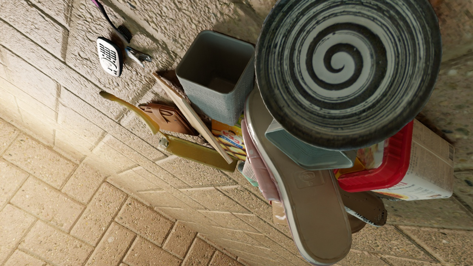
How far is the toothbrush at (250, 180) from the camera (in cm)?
88.0
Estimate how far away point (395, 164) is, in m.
0.40
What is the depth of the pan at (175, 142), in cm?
75.6
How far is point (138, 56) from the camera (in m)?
0.63
